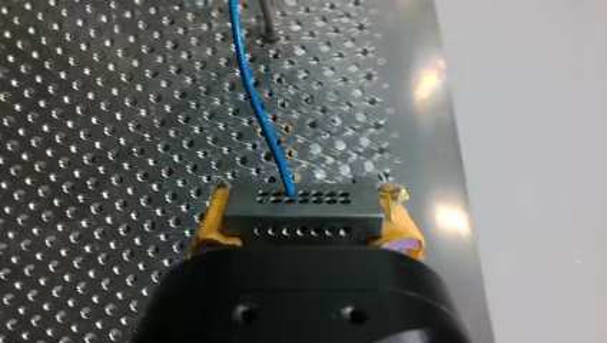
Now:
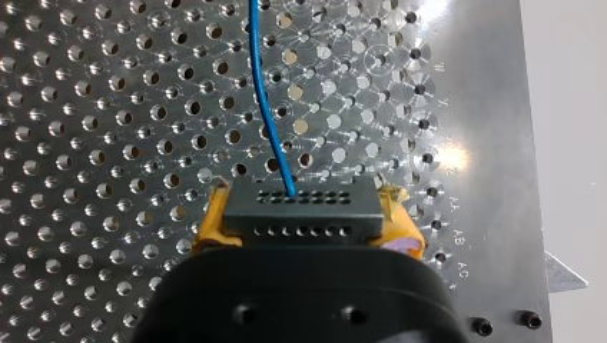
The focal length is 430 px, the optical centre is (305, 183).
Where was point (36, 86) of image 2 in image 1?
[115, 224]
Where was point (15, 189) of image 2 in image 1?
[93, 300]
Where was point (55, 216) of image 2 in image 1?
[122, 321]
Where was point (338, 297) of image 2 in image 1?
on the gripper
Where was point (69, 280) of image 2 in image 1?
out of view
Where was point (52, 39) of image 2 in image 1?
[129, 191]
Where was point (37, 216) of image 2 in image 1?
[109, 321]
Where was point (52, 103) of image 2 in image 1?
[126, 236]
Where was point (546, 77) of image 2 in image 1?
[488, 215]
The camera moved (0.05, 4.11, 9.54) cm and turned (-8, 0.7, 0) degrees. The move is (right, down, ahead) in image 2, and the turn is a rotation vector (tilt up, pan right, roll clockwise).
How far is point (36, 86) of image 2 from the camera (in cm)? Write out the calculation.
Match in image 1: (115, 224)
Lens distortion: small
With the camera's turn undone = (115, 224) rotated by (8, -0.7, 0) degrees = (109, 164)
Disparity in y = 164 − 86 = 78 px
Pixels from centre = 164 − 183 = -19 px
Depth = (focal length × move down − pixels from centre × move ahead) ÷ disparity = (430 × 4.11 − (-19) × 9.54) ÷ 78 = (1767.3 − (-181.26)) ÷ 78 = 1948.56 ÷ 78 = 25.0 cm
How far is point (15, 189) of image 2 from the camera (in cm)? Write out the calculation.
Match in image 1: (93, 300)
Lens distortion: small
With the camera's turn undone = (93, 300) rotated by (8, -0.7, 0) degrees = (92, 238)
Disparity in x = 92 − 15 = 77 px
Pixels from centre = 92 − 305 = -213 px
Depth = (focal length × move right − pixels from centre × move ahead) ÷ disparity = (430 × 0.05 − (-213) × 9.54) ÷ 77 = (21.5 − (-2032.02)) ÷ 77 = 2053.52 ÷ 77 = 26.7 cm
